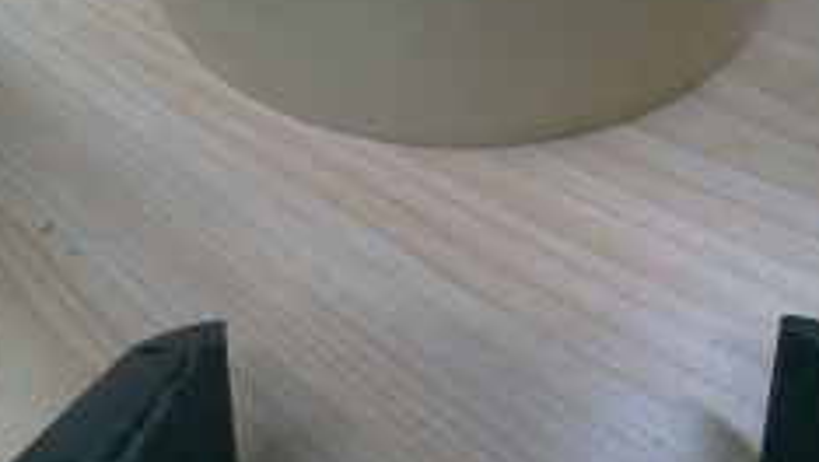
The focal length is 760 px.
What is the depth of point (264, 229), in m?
0.124
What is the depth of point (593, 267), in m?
0.120
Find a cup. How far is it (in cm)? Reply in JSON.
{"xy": [435, 19], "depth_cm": 11.0}
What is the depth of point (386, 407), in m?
0.108
